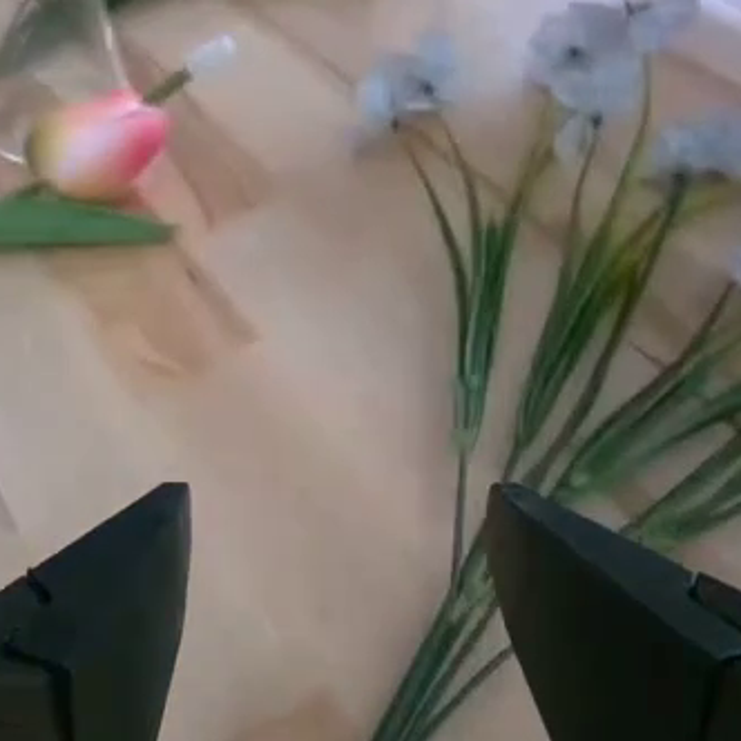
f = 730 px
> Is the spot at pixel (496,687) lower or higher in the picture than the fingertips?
lower
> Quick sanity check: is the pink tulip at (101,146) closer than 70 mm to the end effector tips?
no
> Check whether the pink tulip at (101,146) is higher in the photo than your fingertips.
yes
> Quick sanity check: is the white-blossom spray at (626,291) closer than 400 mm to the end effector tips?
yes
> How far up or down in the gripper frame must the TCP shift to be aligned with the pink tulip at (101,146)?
48 mm up
